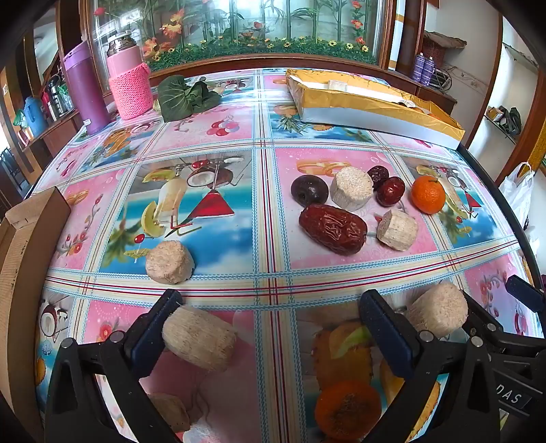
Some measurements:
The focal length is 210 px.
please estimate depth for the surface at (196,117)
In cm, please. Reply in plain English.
The estimated depth of the surface at (196,117) from the camera is 26.2cm.
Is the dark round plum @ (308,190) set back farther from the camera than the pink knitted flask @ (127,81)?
no
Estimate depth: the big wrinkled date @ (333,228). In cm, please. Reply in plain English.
The big wrinkled date @ (333,228) is at a depth of 11.9cm.
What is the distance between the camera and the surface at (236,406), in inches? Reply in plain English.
The distance between the lens and the surface at (236,406) is 3.0in.
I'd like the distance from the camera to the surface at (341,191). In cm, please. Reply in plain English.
Relative to the camera, the surface at (341,191) sits at a depth of 14.3cm.
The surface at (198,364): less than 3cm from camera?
no
